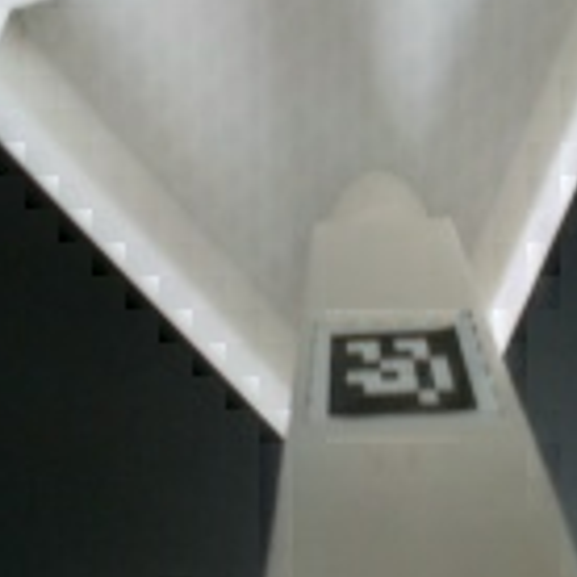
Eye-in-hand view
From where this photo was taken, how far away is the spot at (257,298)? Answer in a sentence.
The spot at (257,298) lies at roughly 17.9 cm from the camera.

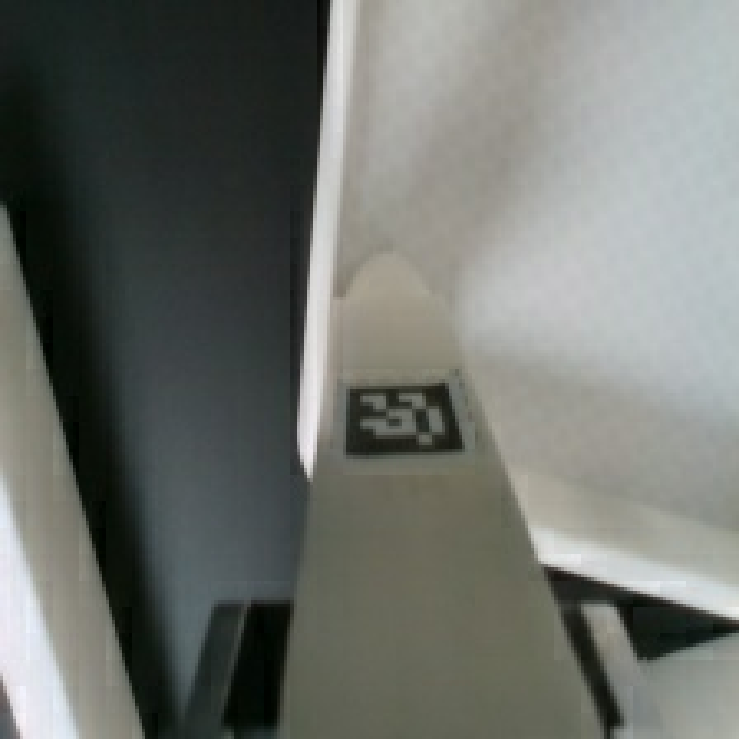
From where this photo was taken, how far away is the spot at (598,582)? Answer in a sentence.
The spot at (598,582) lies at roughly 18.8 cm from the camera.

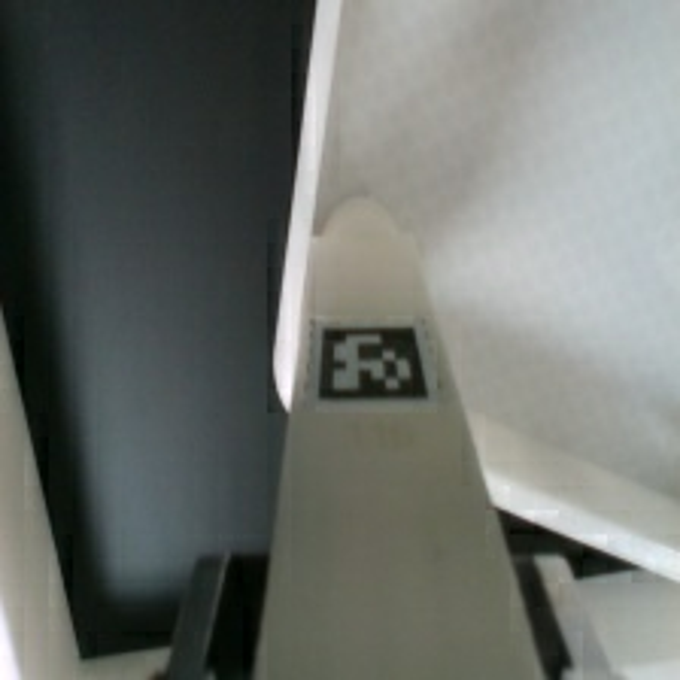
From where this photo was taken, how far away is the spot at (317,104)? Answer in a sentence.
The spot at (317,104) lies at roughly 14.5 cm from the camera.

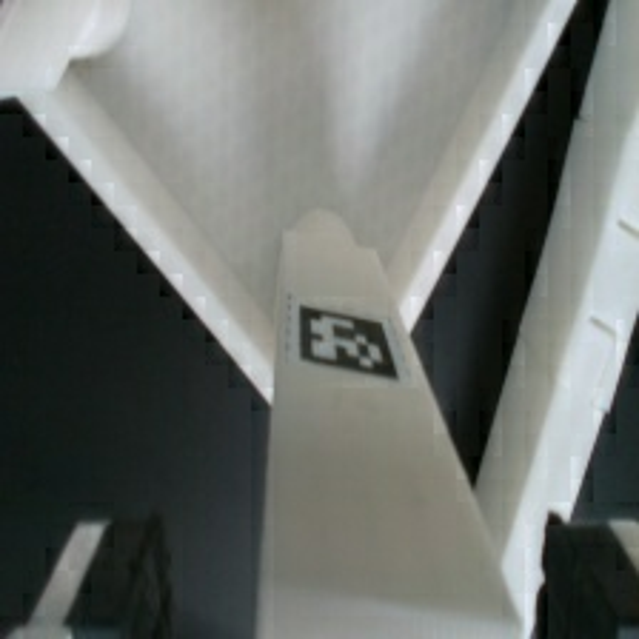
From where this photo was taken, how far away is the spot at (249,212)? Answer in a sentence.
The spot at (249,212) lies at roughly 17.3 cm from the camera.

